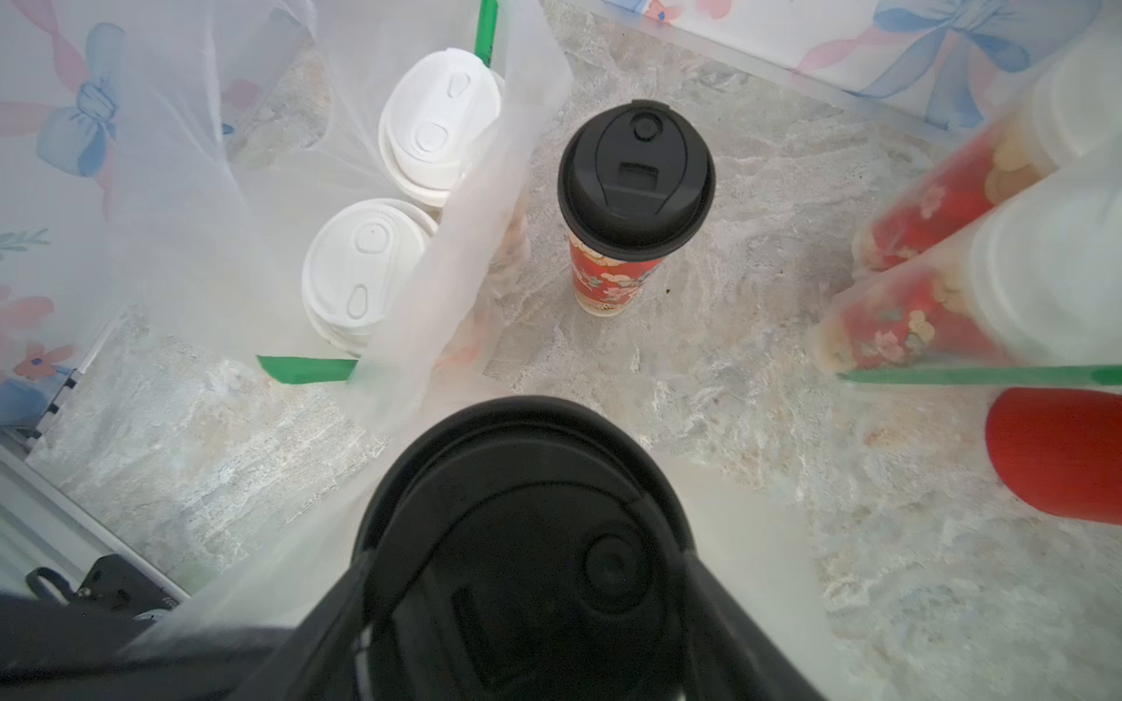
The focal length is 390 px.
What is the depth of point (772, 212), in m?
0.395
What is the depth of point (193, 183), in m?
0.161
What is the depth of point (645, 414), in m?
0.369
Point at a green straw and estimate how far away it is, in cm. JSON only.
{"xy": [485, 52], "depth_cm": 24.0}
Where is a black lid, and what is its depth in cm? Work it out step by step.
Pixel: (637, 179)
Opposite edges: (581, 128), (691, 237)
Apparent span = √((691 − 581)² + (237 − 128)²) = 155 px
Actual span ≈ 8.5 cm
Depth = focal length × actual span / apparent span = 390 × 8.5 / 155 = 21.4 cm
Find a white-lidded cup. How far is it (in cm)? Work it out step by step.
Pixel: (368, 246)
Opposite edges: (316, 329), (398, 200)
Apparent span = √((398 − 316)² + (329 − 200)²) = 153 px
Actual span ≈ 8.2 cm
Depth = focal length × actual span / apparent span = 390 × 8.2 / 153 = 20.9 cm
